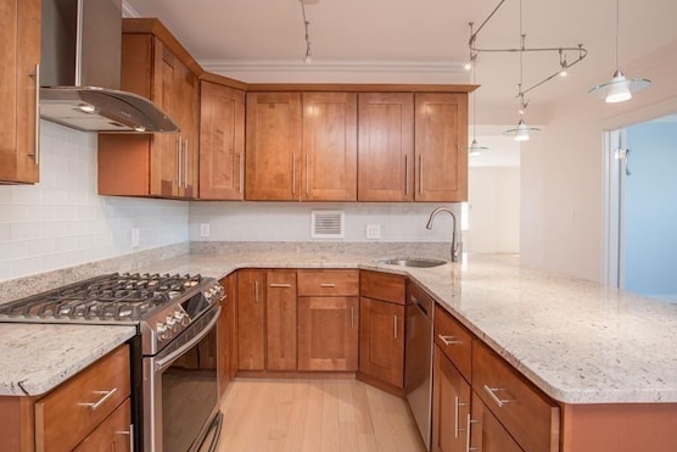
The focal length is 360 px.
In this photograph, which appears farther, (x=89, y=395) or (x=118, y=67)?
(x=118, y=67)

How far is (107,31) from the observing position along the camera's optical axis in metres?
1.56

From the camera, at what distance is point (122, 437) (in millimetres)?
1150

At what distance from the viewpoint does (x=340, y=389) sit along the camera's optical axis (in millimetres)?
2562

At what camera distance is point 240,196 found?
9.33 ft

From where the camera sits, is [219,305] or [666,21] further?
[666,21]

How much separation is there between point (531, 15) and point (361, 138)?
4.57ft

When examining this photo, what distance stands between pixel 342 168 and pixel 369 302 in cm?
106

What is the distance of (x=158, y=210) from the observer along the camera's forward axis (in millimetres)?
2633

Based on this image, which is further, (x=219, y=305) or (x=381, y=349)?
(x=381, y=349)

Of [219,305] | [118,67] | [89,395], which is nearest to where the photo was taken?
[89,395]

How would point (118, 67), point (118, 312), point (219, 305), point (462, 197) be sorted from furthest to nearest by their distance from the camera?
point (462, 197)
point (219, 305)
point (118, 67)
point (118, 312)

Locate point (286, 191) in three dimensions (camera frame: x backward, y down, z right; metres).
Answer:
(-2.86, -0.27, -0.42)

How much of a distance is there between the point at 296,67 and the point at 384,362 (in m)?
2.48

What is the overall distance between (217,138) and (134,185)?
2.87 feet

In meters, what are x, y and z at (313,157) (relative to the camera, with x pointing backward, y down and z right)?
(-2.86, -0.54, -0.20)

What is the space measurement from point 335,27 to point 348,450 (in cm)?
265

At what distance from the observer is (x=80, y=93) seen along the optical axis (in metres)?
1.29

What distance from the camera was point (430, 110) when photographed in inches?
113

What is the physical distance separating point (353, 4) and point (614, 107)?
3.09m

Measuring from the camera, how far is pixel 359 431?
210 cm

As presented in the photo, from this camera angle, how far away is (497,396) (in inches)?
43.8

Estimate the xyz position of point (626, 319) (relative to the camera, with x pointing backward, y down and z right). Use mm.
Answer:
(-1309, 327, 1007)
